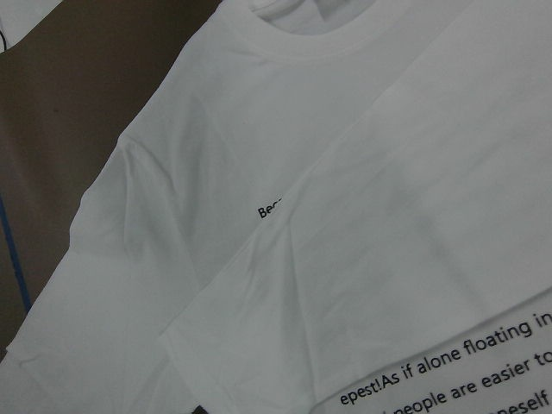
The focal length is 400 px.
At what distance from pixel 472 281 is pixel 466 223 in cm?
4.0

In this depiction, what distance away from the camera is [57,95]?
1.483ft

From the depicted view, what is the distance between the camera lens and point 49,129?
0.451 metres

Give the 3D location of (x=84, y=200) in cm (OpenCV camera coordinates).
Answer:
(-20.4, -0.5, 42.1)

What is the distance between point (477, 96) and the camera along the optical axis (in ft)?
0.937

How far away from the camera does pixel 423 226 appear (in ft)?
0.956

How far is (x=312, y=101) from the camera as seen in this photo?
334 mm

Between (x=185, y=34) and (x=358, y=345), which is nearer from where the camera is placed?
(x=358, y=345)

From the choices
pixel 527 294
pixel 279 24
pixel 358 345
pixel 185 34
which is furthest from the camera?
pixel 185 34

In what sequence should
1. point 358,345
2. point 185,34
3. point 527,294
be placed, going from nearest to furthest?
point 527,294, point 358,345, point 185,34

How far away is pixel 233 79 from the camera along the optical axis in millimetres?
365

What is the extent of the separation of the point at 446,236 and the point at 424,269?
0.028 meters

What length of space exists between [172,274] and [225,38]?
0.741 ft

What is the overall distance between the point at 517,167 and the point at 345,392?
205 mm

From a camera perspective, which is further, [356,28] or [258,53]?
[258,53]

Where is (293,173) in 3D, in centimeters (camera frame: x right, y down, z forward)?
(1.4, -2.7, 33.5)

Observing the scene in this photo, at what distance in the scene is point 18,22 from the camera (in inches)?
19.22

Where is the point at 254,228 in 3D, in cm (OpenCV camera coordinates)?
(-2.0, 2.0, 34.3)

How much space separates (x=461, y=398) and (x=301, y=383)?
0.115 metres

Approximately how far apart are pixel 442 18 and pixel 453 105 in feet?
0.227

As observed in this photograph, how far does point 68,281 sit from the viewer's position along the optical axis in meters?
0.419

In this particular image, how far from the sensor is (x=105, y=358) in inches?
15.39

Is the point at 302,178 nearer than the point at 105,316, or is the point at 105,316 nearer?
the point at 302,178
